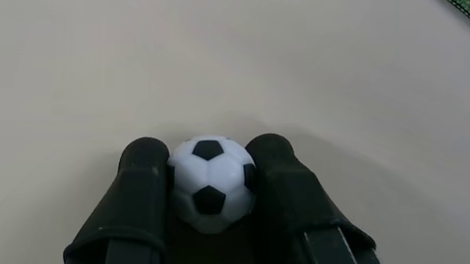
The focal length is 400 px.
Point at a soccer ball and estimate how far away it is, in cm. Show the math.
Location: (213, 170)
Edge pixels: (212, 135), (212, 233)
Size in the image = 233 - 135 = 98 px
Physical size ~ 2.1 cm
Distance = focal length * physical size / size in the image = 400 * 2.1 / 98 = 8.6 cm
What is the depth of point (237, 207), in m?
0.079
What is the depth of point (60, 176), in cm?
9.8
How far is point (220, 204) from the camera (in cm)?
7.8
